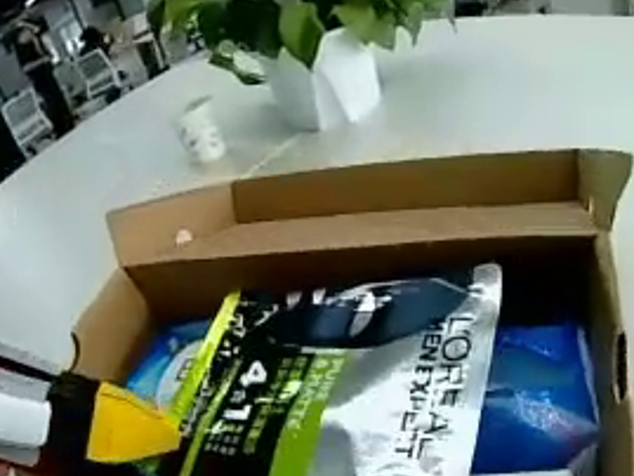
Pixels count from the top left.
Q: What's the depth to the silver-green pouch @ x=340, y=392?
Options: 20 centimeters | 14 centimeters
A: 20 centimeters
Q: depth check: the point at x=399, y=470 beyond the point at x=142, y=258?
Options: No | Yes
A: No
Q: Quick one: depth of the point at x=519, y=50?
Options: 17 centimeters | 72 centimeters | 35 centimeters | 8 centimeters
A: 72 centimeters
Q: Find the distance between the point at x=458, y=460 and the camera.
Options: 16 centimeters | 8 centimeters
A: 16 centimeters
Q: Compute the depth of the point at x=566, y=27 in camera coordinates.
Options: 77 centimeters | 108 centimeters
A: 77 centimeters
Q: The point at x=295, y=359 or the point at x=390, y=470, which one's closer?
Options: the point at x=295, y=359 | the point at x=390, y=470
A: the point at x=390, y=470
